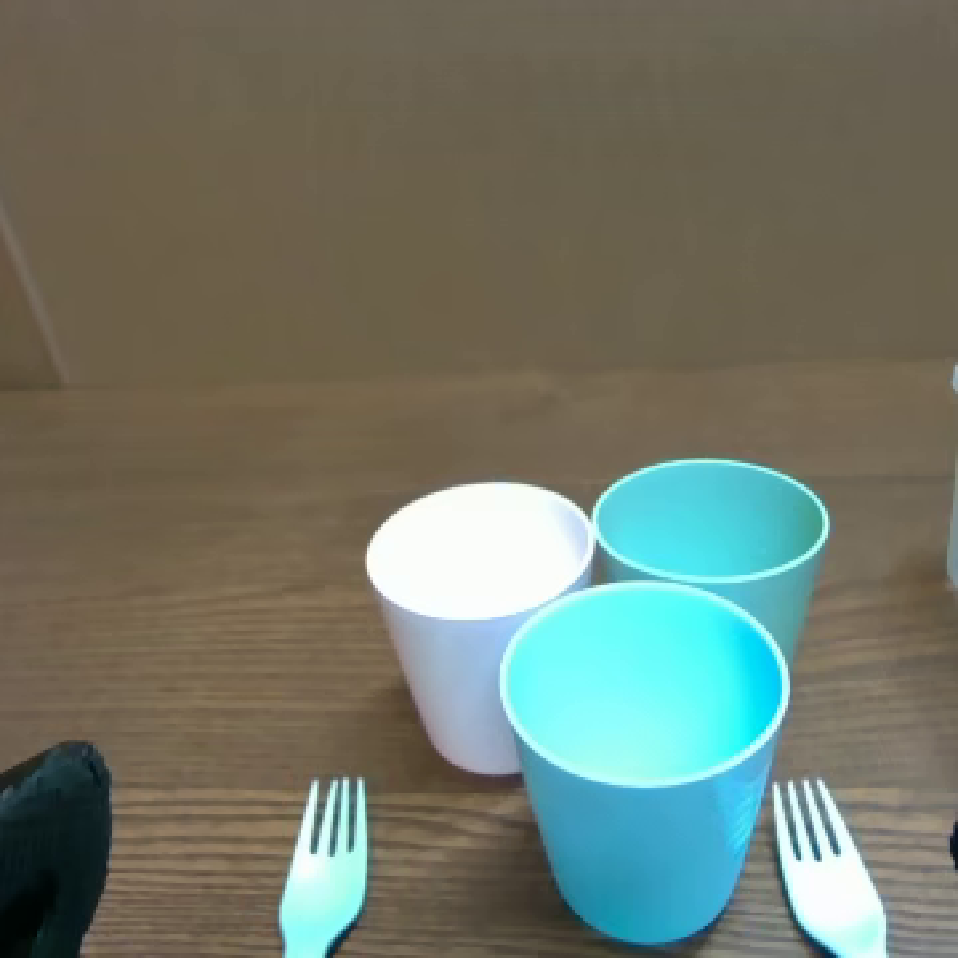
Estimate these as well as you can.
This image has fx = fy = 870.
> What's the approach distance from the fingertips to the teal fork at (328, 866)?
12.1 cm or so.
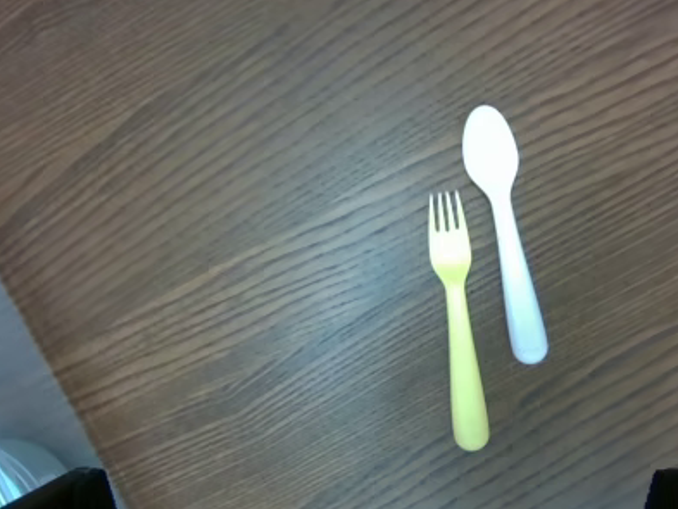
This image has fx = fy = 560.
> What's the approach distance from the fingertips to the yellow fork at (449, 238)?
26.3 cm or so.
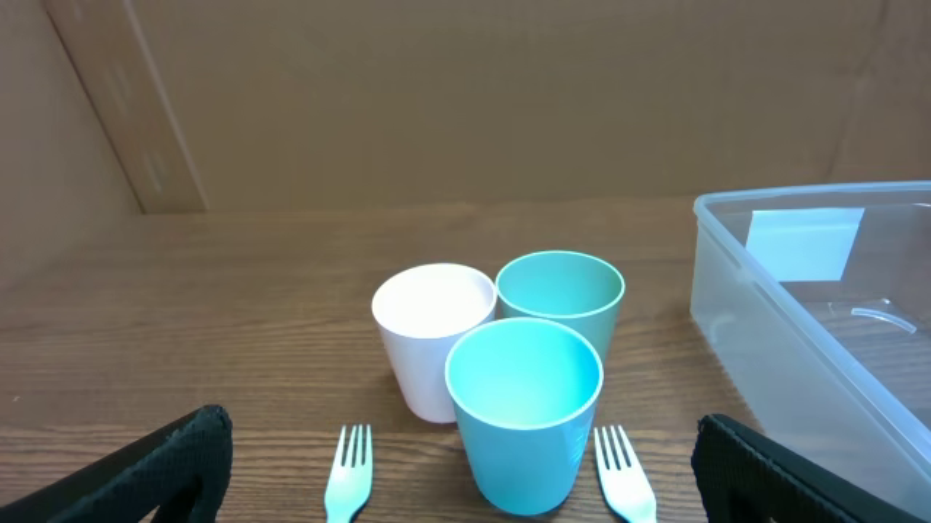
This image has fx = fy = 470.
> What's the approach distance from the fingertips to the teal fork at (351, 474)?
12.1 cm or so.
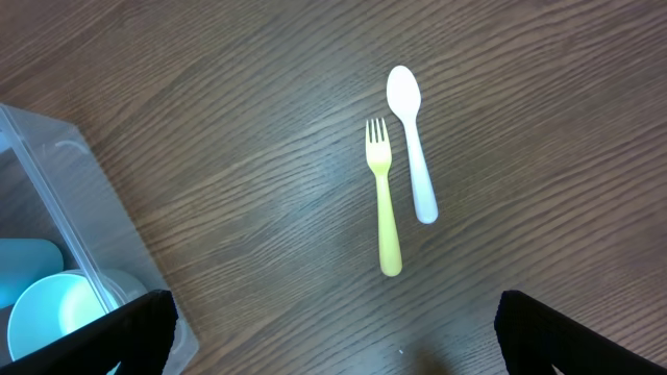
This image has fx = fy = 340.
> What's the approach distance from the fingertips to the white handle?
23.9 cm or so.
